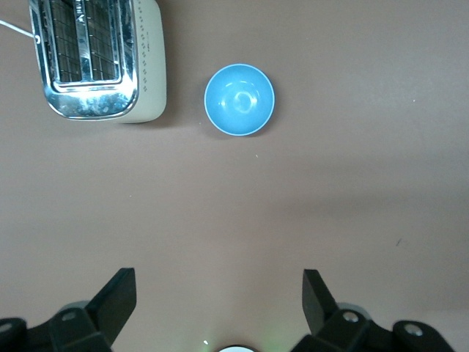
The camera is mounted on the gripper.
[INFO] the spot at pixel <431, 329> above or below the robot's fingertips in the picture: below
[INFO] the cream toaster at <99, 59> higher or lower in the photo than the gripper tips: higher
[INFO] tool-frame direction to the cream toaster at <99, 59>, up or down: up
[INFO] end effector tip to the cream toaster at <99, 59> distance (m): 0.420
